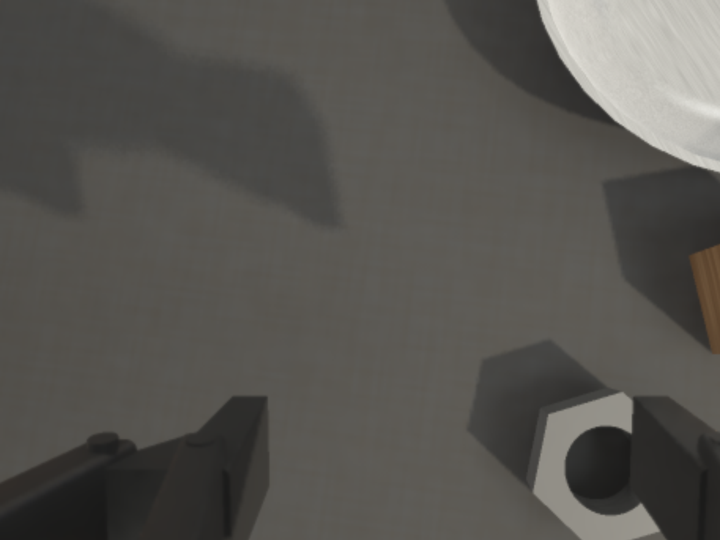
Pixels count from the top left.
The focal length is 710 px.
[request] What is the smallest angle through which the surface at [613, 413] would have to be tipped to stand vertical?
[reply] 90°
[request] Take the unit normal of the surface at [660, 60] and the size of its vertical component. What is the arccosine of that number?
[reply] 0°
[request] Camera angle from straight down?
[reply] 9°
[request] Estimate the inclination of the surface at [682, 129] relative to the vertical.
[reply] 46°
